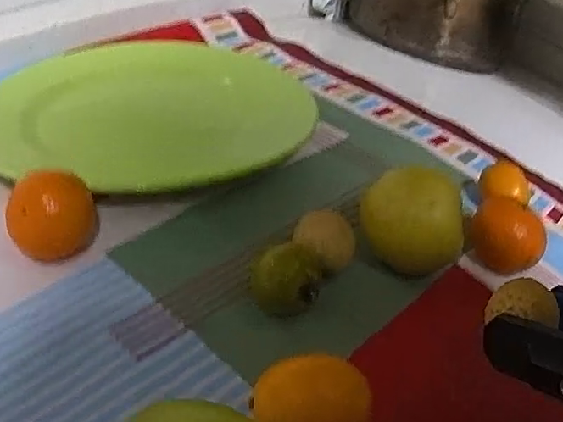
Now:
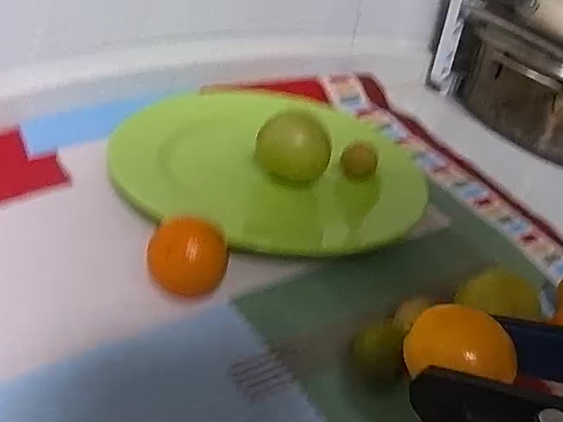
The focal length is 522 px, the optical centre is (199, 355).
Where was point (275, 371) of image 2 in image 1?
[164, 321]
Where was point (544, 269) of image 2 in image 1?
[461, 167]
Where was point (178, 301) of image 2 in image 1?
[49, 266]
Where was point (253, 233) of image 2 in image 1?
[126, 180]
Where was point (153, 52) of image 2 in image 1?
[9, 24]
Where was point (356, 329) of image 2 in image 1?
[253, 259]
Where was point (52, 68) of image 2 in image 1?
out of view
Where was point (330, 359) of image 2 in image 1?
[226, 297]
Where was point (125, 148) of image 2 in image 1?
out of view
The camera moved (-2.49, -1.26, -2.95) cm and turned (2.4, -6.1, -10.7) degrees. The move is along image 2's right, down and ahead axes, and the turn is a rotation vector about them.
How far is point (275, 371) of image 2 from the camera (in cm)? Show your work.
Match in image 1: (164, 321)
Lens distortion: small
With the camera's turn undone = (164, 321) rotated by (-2.4, 6.1, 10.7) degrees = (224, 342)
Shift in x = 224 − 275 = -51 px
Pixels from centre = 224 − 199 = 25 px
Depth = (focal length × move right − pixels from centre × move ahead) ÷ shift = (522 × (-2.49) − 25 × (-2.95)) ÷ (-51) = (-1299.78 − (-73.75)) ÷ (-51) = -1226.03 ÷ (-51) = 24.0 cm
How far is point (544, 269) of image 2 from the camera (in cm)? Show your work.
Match in image 1: (461, 167)
Lens distortion: too large to triangulate
Depth ≈ 31.2 cm
